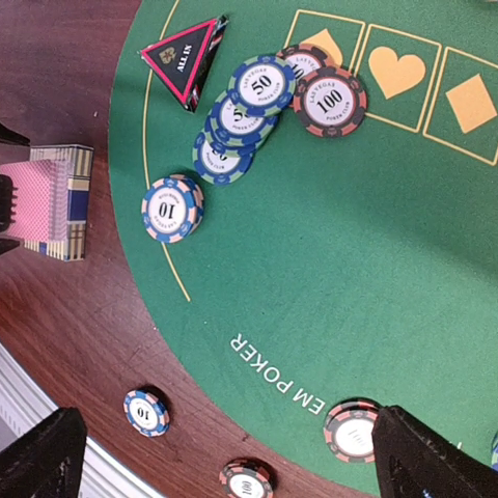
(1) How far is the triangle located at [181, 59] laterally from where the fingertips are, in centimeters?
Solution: left by 3.0
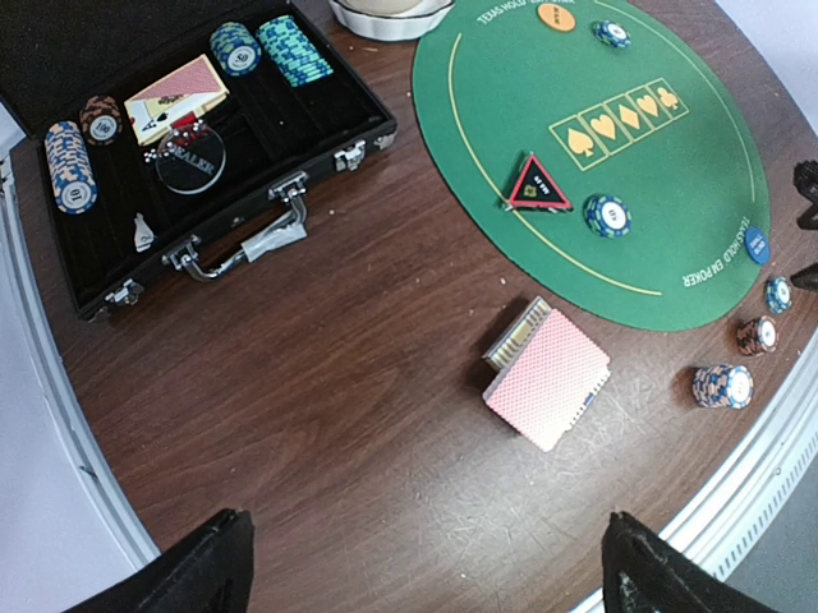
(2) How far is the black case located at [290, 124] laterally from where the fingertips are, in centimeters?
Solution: left by 11.3
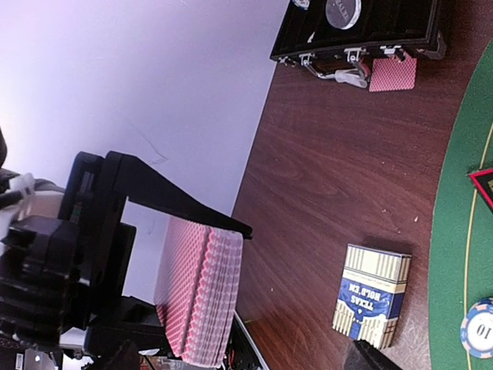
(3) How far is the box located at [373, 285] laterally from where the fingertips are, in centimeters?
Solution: right by 12.2
